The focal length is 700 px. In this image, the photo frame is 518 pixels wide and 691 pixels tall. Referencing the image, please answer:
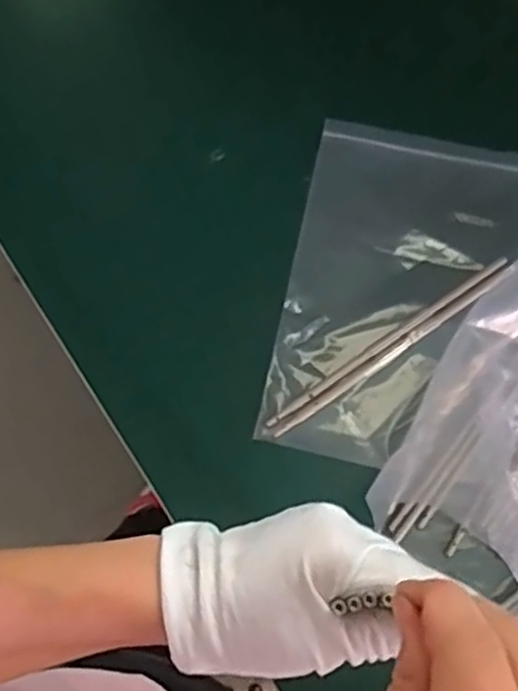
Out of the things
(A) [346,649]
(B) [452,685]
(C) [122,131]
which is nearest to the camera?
(B) [452,685]

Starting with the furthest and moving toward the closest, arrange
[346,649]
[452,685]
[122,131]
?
[122,131] → [346,649] → [452,685]

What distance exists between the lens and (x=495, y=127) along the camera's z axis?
2.867 ft

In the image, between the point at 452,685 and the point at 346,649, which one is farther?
the point at 346,649

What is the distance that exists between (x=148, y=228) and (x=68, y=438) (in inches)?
22.59

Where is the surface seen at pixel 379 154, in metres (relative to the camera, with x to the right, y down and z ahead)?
(0.103, -0.166, 0.613)

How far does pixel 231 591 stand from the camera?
0.929ft

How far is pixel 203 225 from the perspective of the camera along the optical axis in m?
1.533

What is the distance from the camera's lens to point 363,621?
0.278m

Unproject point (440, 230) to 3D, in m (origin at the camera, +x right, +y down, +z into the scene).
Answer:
(0.155, -0.099, 0.609)

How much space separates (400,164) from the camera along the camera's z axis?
61.1 cm

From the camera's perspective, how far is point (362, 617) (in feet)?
0.912

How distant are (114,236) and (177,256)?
14.3 cm

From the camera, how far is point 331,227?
59.8 cm

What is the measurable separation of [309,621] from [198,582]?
0.161 ft

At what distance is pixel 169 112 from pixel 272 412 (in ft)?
3.158

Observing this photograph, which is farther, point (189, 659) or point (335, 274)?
point (335, 274)

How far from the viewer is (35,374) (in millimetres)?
1643

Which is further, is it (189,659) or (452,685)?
(189,659)

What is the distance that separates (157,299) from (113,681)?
1249 mm

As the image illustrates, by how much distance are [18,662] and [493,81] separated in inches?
31.76

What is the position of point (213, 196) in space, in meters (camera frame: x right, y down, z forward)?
(-0.099, -0.319, 1.491)

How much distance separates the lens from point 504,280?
0.561 m
